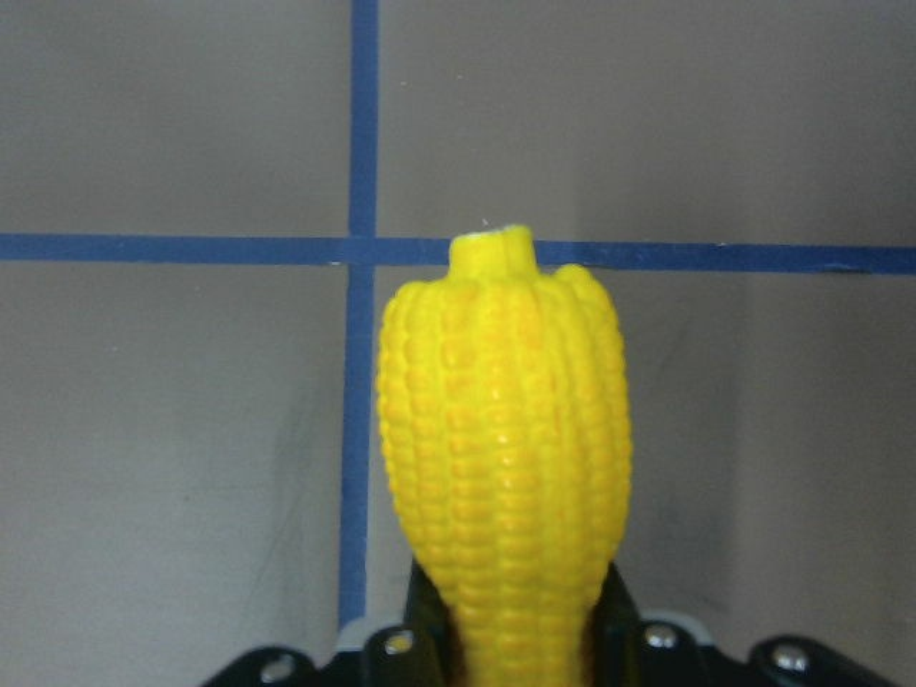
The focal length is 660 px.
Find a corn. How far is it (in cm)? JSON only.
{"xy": [504, 408], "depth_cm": 11.7}
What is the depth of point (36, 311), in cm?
24.6
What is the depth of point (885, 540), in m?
0.235
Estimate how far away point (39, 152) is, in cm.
24.6
